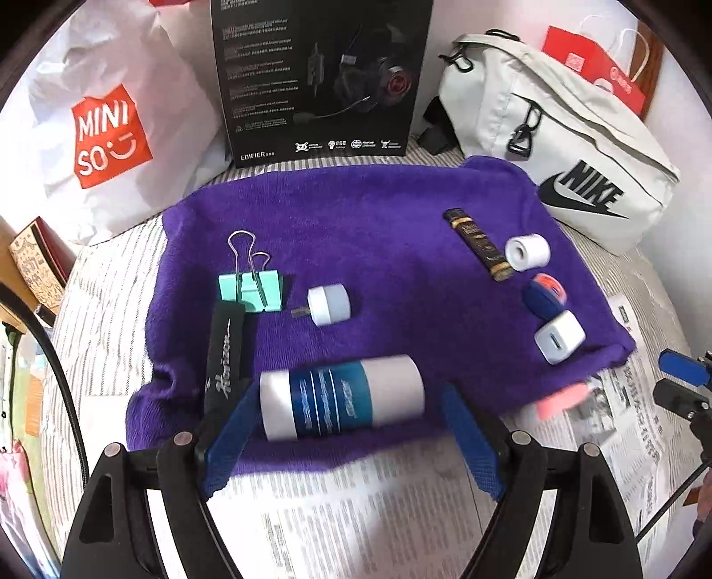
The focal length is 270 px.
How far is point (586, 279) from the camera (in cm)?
17.5
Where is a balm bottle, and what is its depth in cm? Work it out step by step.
Location: (325, 401)
Edge pixels: (338, 364), (346, 430)
Size in pixels = √((346 - 338)² + (430 - 364)²) = 66 px
True size ≈ 3.1 cm
Distance = focal length · true size / size in pixels = 270 · 3.1 / 66 = 12.7 cm
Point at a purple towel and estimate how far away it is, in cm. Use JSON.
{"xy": [367, 228], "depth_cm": 21.9}
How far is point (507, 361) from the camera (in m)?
0.166
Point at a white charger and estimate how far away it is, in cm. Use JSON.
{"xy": [560, 338], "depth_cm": 15.1}
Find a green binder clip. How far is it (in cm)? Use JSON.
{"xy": [258, 290], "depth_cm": 16.8}
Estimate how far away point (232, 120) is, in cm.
21.6
